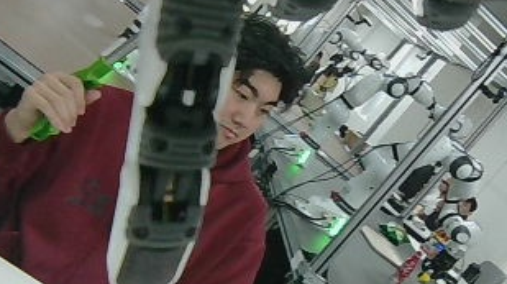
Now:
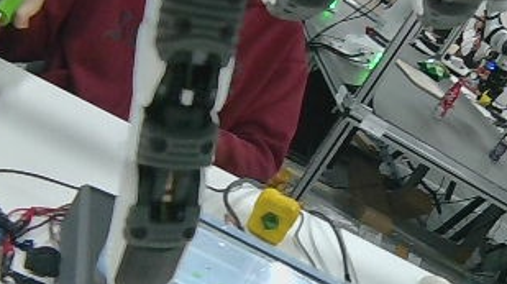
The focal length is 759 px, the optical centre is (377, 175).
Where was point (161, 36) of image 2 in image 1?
on the gripper
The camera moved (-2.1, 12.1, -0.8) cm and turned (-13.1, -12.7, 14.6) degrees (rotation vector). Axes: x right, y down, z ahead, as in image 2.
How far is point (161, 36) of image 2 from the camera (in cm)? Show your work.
Match in image 1: it moves with the camera, so can't triangulate
Depth by eye ≈ 13.8 cm
